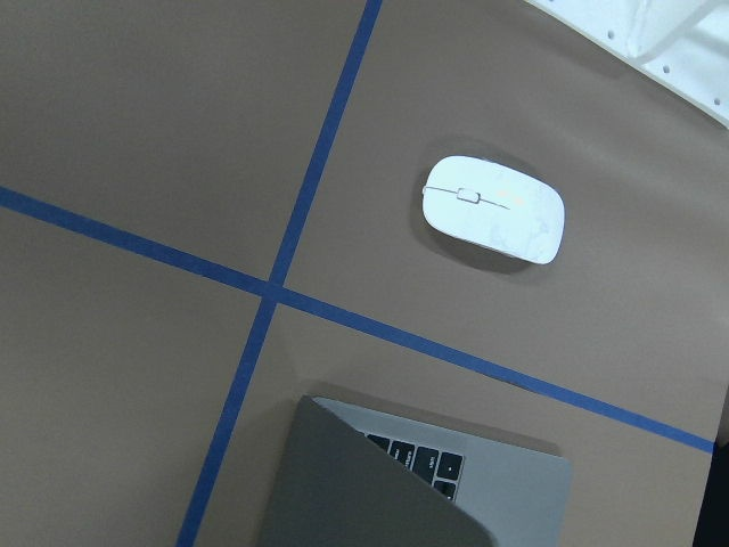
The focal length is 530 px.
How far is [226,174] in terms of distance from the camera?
325mm

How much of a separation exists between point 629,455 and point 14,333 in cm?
43.3

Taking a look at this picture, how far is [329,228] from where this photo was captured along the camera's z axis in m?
0.34

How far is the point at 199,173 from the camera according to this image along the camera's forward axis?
319 millimetres

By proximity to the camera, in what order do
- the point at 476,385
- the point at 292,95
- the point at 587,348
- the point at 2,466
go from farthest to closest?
the point at 587,348, the point at 476,385, the point at 292,95, the point at 2,466

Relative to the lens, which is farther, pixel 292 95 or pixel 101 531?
pixel 292 95

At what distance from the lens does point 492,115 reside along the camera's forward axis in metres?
0.39

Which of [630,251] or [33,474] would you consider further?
[630,251]

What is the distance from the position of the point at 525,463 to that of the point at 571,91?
282 mm

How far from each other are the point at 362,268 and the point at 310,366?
0.07 metres

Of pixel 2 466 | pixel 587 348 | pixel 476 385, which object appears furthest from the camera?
pixel 587 348

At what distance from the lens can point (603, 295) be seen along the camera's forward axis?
1.352 ft

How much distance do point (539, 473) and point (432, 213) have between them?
20.2 cm

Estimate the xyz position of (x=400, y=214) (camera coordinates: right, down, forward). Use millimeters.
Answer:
(25, -42, 361)

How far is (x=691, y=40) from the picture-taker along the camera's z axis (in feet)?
1.42

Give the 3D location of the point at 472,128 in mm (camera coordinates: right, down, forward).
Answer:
(78, -106, 382)

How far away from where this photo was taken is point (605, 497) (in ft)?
1.33

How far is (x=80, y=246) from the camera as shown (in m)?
0.30

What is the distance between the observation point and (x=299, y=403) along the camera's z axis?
330mm

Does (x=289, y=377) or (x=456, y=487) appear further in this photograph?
(x=456, y=487)

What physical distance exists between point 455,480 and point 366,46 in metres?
0.30

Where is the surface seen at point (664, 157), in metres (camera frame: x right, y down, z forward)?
(0.248, -0.098, 0.437)

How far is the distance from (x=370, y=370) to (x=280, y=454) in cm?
7.7
